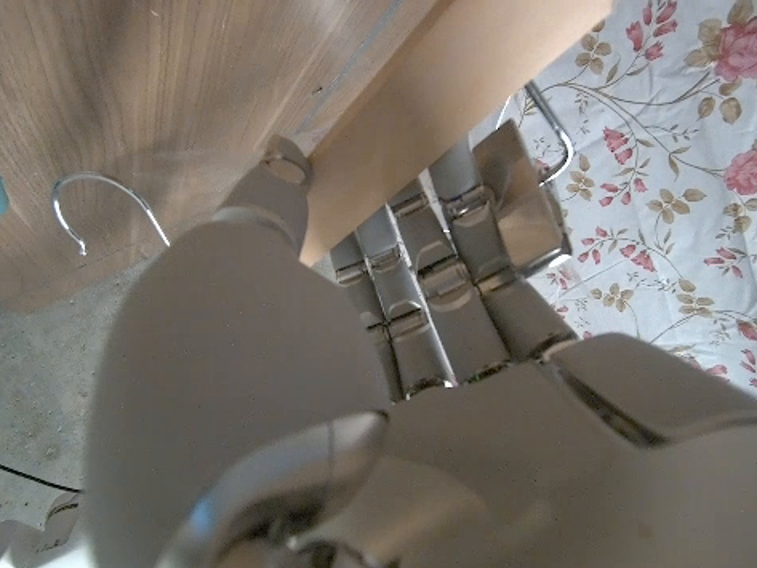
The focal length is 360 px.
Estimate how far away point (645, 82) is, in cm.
46.9
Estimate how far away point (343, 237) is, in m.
0.132
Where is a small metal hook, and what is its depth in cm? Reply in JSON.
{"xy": [74, 176], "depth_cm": 32.3}
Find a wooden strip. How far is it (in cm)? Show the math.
Position in the image: (484, 42)
Endpoints: (393, 56), (462, 136)
Apparent span = √((462 - 393)² + (136 - 56)²) = 106 px
True span ≈ 2.8 cm
Depth = focal length · true span / apparent span = 360 · 2.8 / 106 = 9.5 cm
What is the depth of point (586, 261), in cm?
66.0
